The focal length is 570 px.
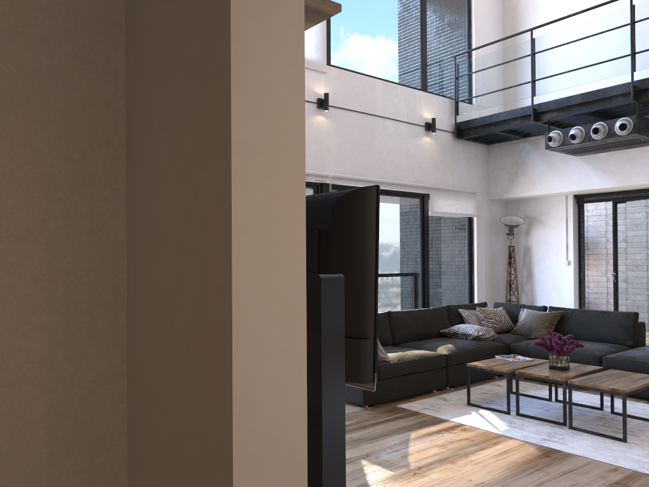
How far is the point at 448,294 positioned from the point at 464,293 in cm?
32

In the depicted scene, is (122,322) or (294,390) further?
(122,322)

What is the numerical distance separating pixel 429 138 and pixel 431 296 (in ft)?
6.50

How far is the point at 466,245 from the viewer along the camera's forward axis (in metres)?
7.62

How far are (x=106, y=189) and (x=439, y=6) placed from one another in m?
7.21

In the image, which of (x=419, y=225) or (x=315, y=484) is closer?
(x=315, y=484)

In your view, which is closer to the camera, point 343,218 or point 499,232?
point 343,218

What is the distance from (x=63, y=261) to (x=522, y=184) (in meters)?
7.15

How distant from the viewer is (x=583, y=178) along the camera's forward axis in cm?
679

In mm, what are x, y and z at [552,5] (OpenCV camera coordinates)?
(3036, -3161, 7564)

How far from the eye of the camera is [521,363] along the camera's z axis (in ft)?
15.5

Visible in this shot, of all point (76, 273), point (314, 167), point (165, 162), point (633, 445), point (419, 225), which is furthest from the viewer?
point (419, 225)

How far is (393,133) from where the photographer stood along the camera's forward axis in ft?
21.8

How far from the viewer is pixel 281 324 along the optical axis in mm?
819

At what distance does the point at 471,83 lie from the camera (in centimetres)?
718

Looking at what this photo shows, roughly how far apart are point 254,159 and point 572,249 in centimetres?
729

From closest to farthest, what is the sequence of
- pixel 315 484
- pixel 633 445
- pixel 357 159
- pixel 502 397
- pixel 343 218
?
pixel 315 484, pixel 343 218, pixel 633 445, pixel 502 397, pixel 357 159

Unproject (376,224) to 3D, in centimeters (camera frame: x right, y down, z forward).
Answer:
(19, -7, 209)

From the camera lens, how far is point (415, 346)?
568cm

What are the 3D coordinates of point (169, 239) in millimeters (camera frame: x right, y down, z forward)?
(-254, -6, 929)

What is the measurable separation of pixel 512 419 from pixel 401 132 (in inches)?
144

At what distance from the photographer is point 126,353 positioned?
107 cm

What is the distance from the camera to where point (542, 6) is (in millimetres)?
7675
